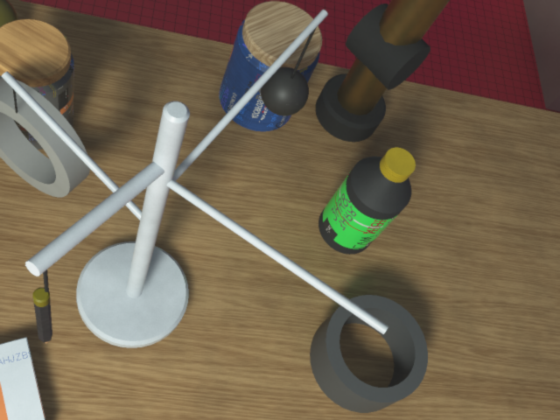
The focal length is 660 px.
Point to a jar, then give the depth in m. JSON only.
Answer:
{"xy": [259, 53], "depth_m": 0.650}

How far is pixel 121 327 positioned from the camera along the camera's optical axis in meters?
0.595

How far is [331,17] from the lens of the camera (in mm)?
1840

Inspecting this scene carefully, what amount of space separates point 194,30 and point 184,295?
3.920 feet

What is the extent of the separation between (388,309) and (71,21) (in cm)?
47.5

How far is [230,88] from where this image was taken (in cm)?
71.4

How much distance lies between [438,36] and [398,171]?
4.759 ft

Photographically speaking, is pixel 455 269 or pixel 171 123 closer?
pixel 171 123

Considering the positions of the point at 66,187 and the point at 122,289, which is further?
the point at 122,289

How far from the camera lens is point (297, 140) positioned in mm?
763

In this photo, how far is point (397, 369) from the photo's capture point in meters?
0.655

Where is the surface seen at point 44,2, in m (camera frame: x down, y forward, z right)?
(-0.501, 1.596, -0.569)

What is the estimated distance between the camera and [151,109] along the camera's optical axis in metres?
0.728

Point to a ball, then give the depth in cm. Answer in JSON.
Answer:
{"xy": [285, 92], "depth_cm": 56.8}

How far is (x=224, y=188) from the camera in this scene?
27.84 inches

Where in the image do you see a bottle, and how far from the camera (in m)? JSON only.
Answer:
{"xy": [367, 201], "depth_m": 0.625}

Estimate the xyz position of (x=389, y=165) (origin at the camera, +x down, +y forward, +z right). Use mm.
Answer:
(-40, 601, 100)

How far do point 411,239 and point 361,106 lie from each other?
160 millimetres

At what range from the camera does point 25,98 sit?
1.546 feet

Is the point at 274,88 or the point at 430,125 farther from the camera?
the point at 430,125
